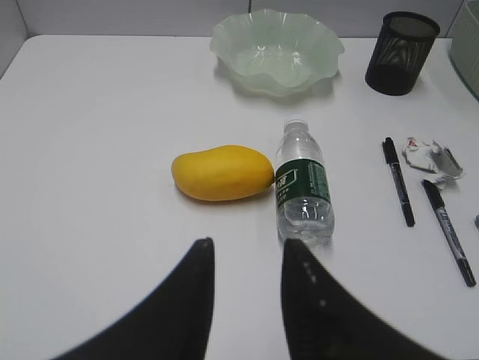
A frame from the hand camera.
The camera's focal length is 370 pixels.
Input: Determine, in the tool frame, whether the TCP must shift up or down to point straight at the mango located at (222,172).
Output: Shift down.
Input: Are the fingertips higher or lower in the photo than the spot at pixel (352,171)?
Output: In the photo, the fingertips appear lower than the spot at pixel (352,171).
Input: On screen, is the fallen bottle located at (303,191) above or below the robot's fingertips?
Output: The fallen bottle located at (303,191) appears above the robot's fingertips in the image.
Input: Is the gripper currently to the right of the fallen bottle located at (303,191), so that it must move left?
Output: nope
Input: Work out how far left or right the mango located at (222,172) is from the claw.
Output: Close to 23 mm to the left.
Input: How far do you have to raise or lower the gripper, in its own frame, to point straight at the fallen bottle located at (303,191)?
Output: Move 86 mm down.
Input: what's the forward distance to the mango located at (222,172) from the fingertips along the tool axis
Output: Roughly 277 mm ahead of the tips.
